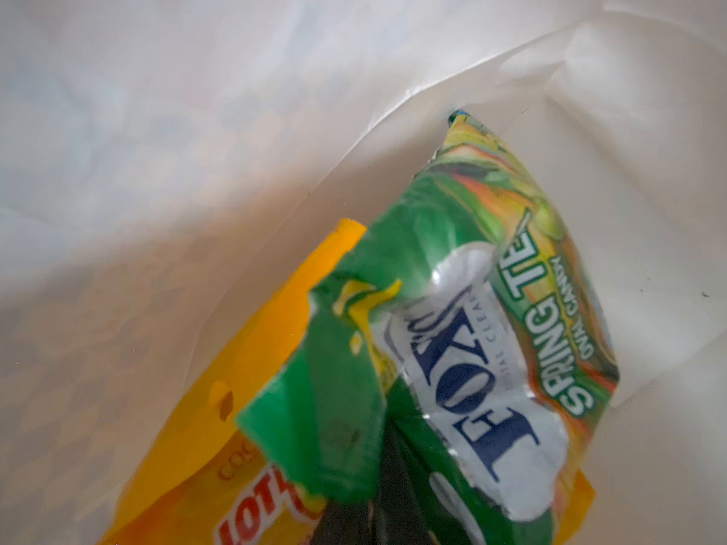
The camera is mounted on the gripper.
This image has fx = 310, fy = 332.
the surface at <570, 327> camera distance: 3.9 inches
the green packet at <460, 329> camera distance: 3.3 inches
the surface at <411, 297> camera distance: 3.0 inches
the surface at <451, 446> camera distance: 3.0 inches
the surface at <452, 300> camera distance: 3.2 inches
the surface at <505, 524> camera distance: 2.9 inches
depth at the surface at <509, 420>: 3.2 inches
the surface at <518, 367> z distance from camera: 3.5 inches
